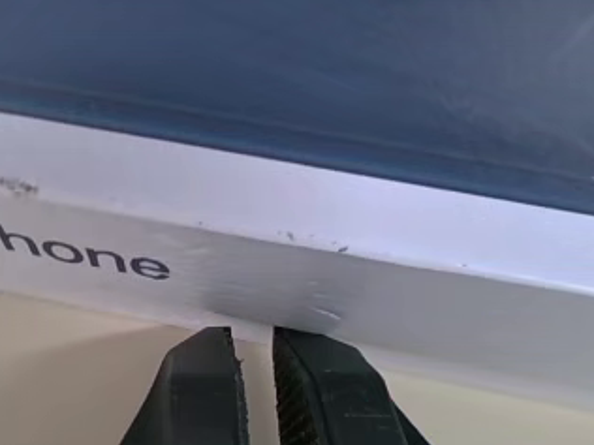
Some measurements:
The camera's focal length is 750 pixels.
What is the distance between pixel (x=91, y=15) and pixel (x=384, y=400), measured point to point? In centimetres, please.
~5.2cm
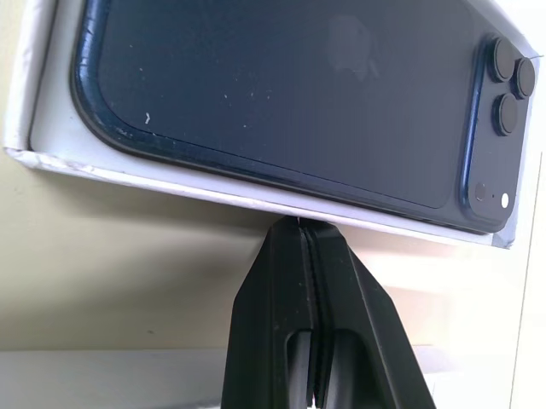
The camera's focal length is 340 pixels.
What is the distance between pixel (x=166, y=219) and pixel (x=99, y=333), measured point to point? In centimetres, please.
~3.4cm
